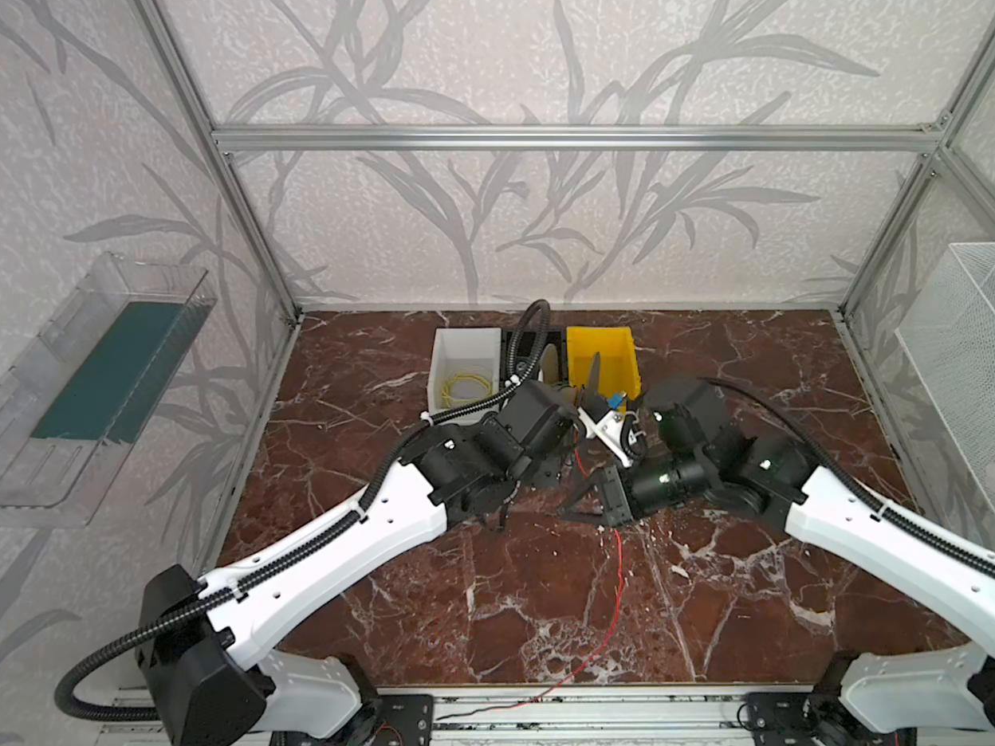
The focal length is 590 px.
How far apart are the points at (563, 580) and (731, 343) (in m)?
0.589
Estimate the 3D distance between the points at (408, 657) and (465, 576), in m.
0.131
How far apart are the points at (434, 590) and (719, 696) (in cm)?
42.0
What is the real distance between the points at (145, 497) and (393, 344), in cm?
49.1
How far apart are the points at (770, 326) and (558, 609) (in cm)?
72.0
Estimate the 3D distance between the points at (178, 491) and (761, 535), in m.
0.915
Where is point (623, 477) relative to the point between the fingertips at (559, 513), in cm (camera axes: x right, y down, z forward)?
6.7, -5.3, -5.8
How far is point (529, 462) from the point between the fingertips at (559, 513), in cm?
14.1
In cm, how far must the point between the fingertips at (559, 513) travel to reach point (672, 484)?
14.6
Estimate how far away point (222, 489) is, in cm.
102.5
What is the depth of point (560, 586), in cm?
87.5
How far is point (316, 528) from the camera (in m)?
0.457
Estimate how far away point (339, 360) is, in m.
1.156
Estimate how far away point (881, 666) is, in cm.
61.3
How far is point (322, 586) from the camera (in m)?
0.451
